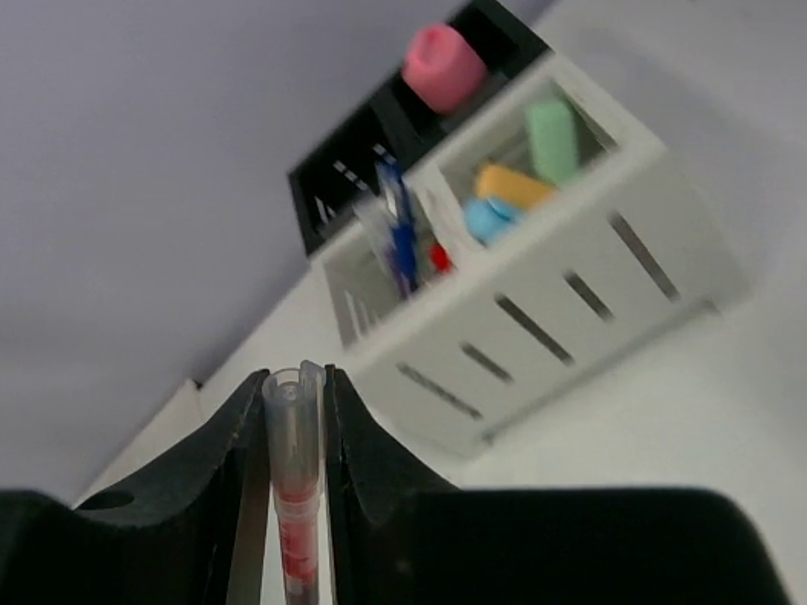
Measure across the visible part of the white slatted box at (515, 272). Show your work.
Physical span: about 15.6 cm
Edge pixels: (436, 148), (583, 378)
Span in pixels = sqrt((583 - 436)^2 + (378 - 148)^2) = 273 px
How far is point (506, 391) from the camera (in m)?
0.344
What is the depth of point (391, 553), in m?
0.038
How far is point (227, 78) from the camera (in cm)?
53.1
